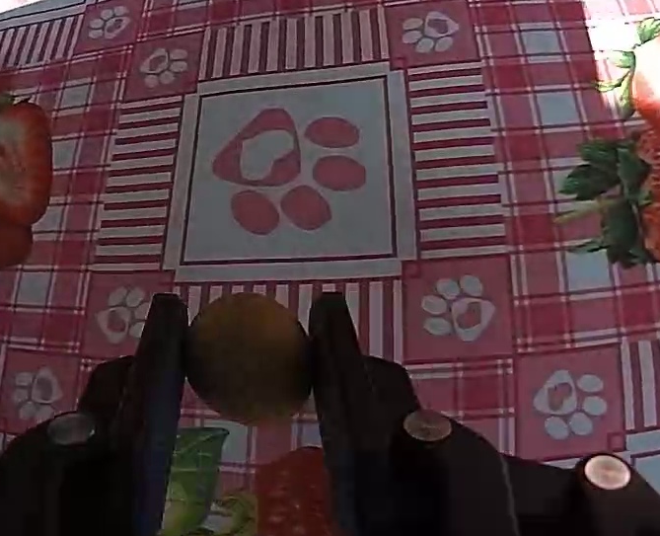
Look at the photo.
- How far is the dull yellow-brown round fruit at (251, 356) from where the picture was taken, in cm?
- Its depth is about 11.2cm.
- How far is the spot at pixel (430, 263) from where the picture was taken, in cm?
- Its depth is about 16.8cm.
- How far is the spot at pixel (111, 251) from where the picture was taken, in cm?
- Its depth is about 18.7cm.
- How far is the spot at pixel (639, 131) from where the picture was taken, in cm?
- Its depth is about 16.8cm.
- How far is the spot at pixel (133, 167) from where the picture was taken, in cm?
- Its depth is about 19.6cm.
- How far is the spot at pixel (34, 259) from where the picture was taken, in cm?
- Its depth is about 19.1cm.
